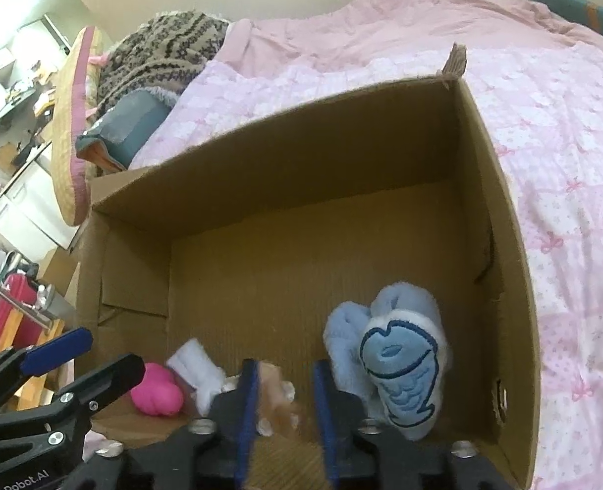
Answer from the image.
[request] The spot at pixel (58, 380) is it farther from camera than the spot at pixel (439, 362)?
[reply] yes
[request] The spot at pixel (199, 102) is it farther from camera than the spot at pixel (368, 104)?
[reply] yes
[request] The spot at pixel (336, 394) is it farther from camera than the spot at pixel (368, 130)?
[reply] no
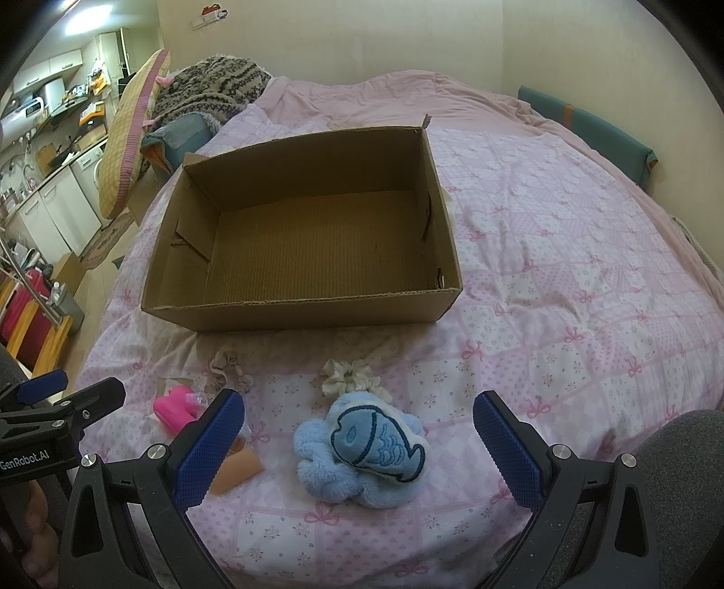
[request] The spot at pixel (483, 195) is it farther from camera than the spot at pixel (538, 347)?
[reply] yes
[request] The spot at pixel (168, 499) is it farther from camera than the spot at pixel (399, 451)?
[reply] no
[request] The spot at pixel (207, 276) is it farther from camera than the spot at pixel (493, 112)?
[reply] no
